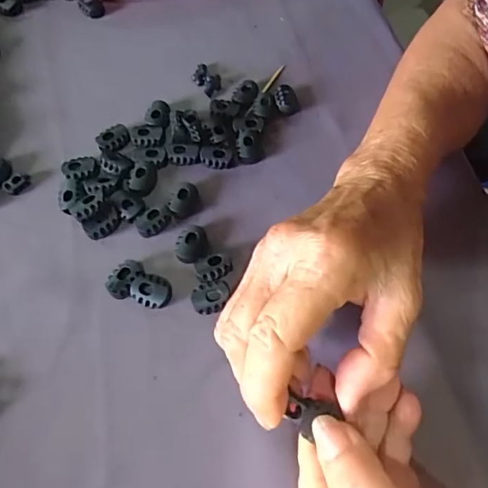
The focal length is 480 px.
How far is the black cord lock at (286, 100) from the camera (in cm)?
34.4
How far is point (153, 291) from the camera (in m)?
0.267
